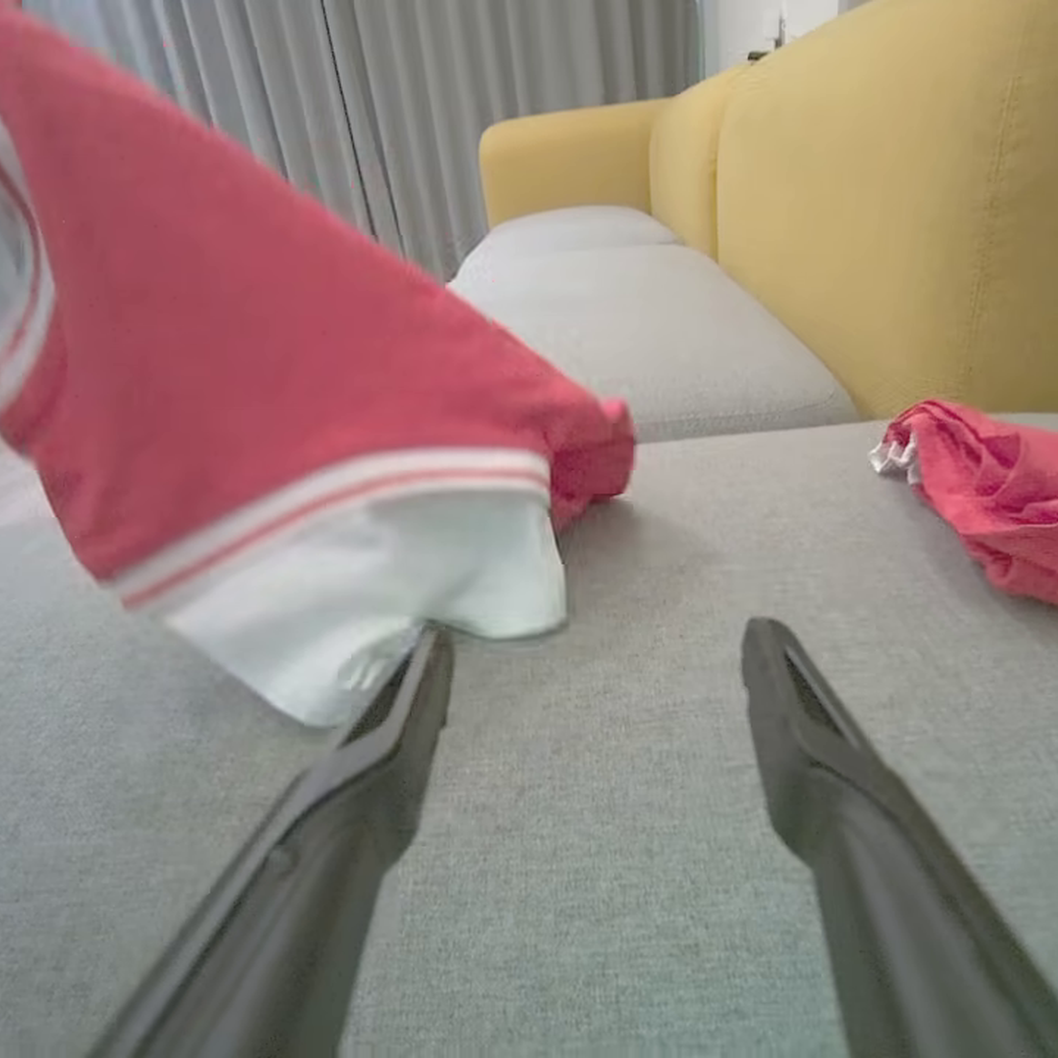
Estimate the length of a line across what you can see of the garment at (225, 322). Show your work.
True size ≈ 14.0 cm
Edge pixels: (74, 548), (309, 198)
Size in the image = √((309 − 74)² + (548 − 198)²) = 422 px
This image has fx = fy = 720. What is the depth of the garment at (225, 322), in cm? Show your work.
Distance from the camera = focal length × true size / size in the image = 720 × 14.0 / 422 = 23.9 cm
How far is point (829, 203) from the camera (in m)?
0.81
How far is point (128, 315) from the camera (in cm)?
22.0
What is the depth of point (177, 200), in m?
0.22
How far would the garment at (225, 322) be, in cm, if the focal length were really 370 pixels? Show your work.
Distance from the camera = focal length × true size / size in the image = 370 × 14.0 / 422 = 12.3 cm
